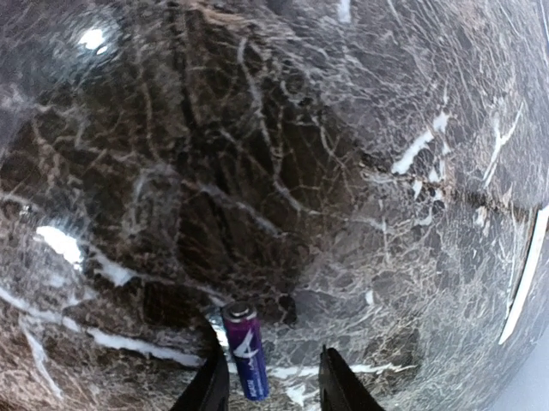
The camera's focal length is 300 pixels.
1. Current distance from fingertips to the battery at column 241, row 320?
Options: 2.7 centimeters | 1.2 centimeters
2.7 centimeters
